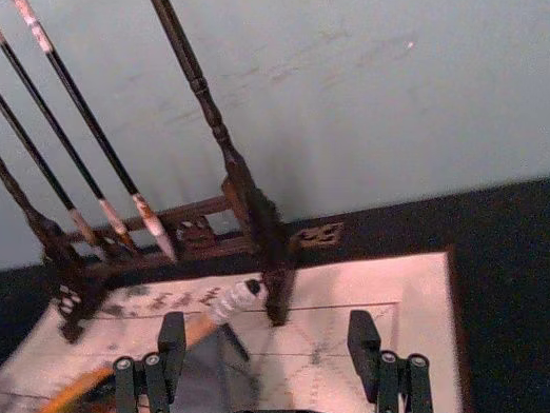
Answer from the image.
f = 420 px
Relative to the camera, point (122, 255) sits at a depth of 0.427 m.
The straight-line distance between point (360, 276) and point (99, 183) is 0.369 m.
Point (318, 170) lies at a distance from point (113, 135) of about 0.252 m.
